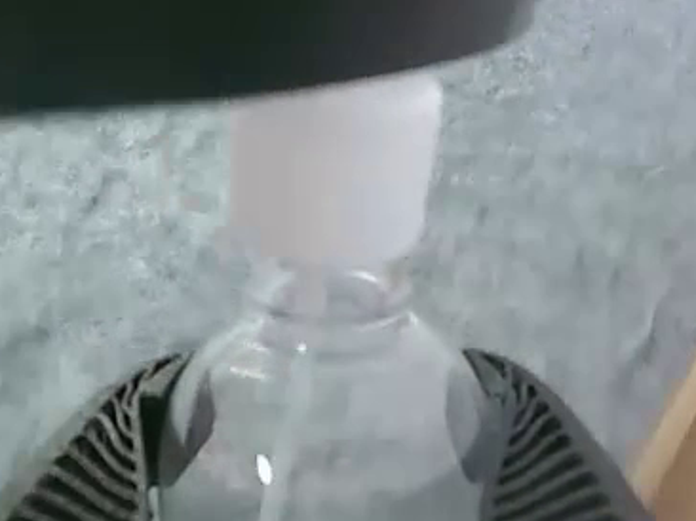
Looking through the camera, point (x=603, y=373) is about 10.0 in away.
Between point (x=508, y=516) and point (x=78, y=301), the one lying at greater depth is point (x=78, y=301).
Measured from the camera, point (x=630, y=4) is 14.3 in away.
